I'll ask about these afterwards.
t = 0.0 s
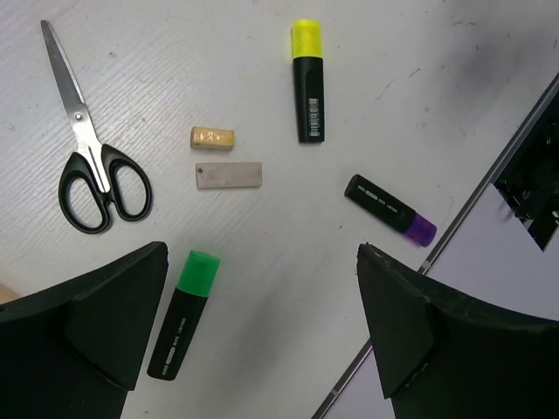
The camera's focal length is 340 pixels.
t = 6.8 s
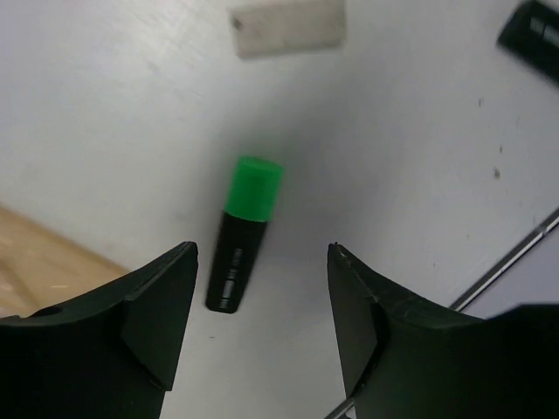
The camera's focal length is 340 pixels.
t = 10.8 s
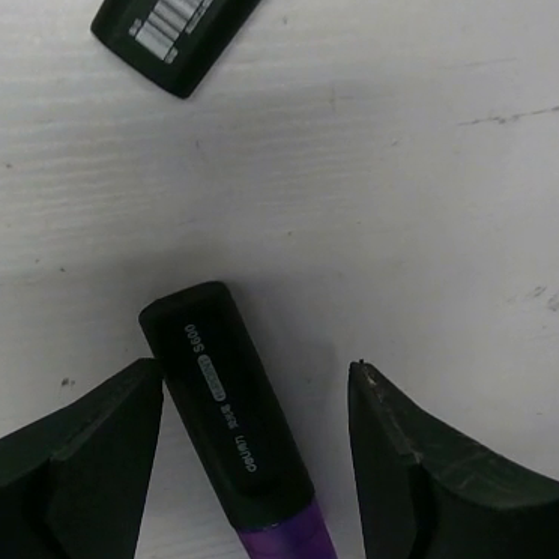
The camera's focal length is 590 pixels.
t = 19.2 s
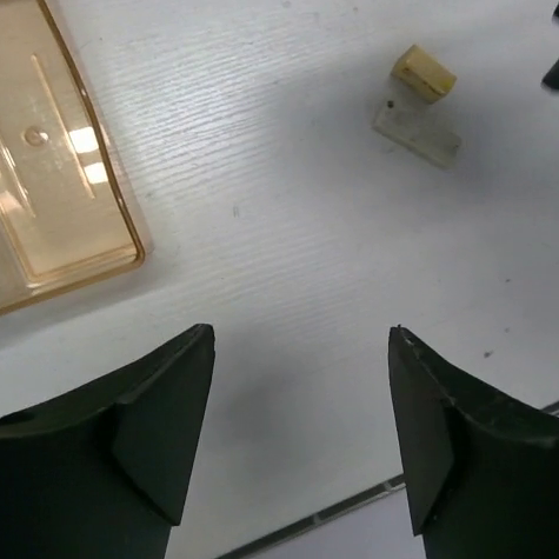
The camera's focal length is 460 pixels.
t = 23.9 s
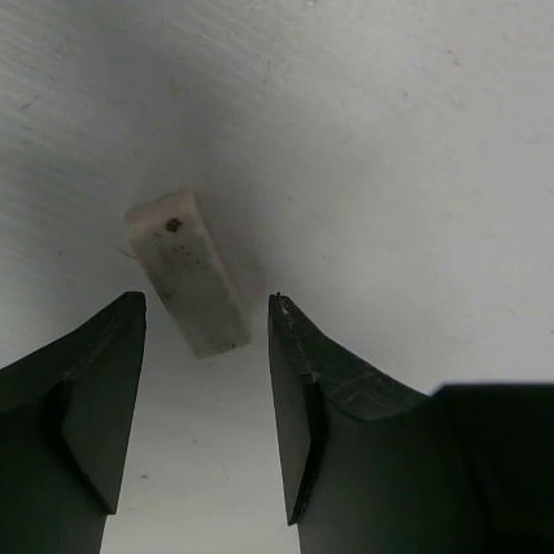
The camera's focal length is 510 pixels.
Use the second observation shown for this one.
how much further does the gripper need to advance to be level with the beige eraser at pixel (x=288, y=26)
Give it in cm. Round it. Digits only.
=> 8
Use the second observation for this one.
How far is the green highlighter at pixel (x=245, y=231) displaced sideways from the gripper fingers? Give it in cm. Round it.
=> left by 1
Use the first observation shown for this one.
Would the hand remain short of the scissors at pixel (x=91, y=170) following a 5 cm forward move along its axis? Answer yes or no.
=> Yes
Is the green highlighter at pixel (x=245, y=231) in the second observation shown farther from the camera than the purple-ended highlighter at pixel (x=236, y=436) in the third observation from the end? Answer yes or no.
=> Yes
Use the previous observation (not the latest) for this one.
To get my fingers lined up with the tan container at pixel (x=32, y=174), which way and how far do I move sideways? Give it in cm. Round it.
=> left by 15
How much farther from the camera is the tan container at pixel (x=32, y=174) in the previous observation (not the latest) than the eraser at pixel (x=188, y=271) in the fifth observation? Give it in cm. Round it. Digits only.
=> 10
